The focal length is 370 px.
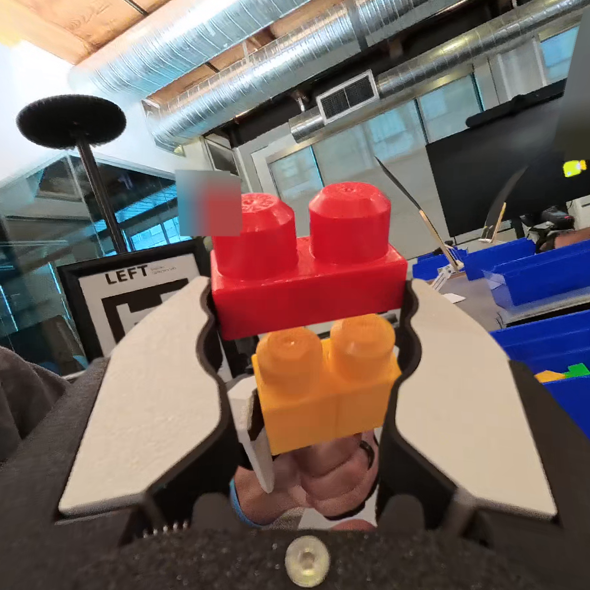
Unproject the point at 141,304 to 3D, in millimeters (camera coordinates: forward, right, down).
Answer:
(677, -275, 21)

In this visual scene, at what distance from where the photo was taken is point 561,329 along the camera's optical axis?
495 millimetres

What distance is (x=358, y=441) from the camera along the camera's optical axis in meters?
0.234

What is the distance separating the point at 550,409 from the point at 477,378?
15 millimetres

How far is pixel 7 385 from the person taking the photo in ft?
1.330

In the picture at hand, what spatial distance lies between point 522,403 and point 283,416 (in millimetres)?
97

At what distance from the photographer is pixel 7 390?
1.322ft

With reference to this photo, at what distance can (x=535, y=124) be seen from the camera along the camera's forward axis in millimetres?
3329

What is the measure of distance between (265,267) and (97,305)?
630 millimetres

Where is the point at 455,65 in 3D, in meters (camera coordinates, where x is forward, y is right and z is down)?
(4.015, 1.764, -2.479)

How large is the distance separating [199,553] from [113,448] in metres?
0.029

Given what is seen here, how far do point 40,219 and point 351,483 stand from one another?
4716mm

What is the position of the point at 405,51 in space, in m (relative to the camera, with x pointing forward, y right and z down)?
(4.275, 1.293, -2.774)

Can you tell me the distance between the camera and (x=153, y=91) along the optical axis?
123.10 inches

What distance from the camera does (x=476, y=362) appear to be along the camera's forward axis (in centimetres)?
8.6

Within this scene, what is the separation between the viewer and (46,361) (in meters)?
3.954

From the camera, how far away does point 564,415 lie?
0.235ft
